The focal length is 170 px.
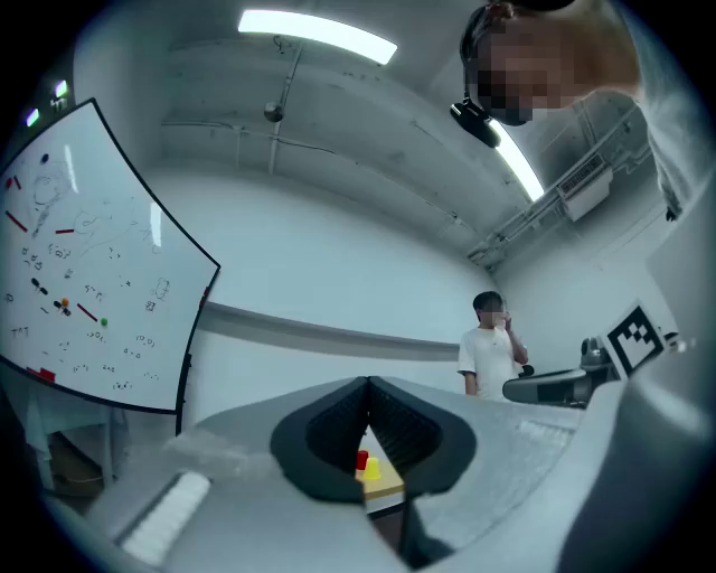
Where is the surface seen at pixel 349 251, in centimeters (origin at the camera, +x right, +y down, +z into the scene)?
(-11.7, -36.6, 148.3)

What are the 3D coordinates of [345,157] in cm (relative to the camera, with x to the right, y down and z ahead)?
(-18.2, -140.4, 147.5)

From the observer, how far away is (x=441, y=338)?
1.465m

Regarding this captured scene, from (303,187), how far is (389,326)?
1.732m

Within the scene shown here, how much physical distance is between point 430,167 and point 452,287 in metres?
1.493

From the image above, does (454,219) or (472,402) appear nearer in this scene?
(472,402)

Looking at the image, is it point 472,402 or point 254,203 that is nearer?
point 472,402

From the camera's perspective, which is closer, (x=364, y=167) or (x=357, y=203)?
(x=364, y=167)

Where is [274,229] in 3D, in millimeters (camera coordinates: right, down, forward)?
(-721, -509, 1244)

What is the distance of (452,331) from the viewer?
158.4 cm

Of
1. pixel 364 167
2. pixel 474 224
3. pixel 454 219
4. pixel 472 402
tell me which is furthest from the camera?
pixel 474 224

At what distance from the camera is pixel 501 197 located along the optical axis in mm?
1792

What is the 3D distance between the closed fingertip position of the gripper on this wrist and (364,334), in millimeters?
1126

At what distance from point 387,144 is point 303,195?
3.531 feet

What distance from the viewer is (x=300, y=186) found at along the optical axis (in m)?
1.651

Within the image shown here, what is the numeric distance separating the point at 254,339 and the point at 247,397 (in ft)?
1.215

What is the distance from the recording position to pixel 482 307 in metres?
1.097

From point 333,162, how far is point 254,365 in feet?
6.582

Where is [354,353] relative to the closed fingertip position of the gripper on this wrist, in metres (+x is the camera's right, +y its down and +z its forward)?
(-0.073, 0.412, 1.125)

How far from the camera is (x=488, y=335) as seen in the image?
1054 mm

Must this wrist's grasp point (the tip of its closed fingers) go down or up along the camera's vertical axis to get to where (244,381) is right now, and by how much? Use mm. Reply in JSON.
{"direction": "down", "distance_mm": 493}

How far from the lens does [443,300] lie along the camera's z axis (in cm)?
175.4

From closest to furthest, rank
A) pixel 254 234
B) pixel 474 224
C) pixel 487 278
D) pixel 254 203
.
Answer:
1. pixel 254 234
2. pixel 254 203
3. pixel 474 224
4. pixel 487 278

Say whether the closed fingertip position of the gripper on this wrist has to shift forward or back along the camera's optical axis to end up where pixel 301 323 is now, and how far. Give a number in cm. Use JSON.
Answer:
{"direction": "forward", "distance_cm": 94.5}

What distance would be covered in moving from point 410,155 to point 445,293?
5.432 ft

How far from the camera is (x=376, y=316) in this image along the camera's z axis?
1.278 metres

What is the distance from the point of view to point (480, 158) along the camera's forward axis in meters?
1.445
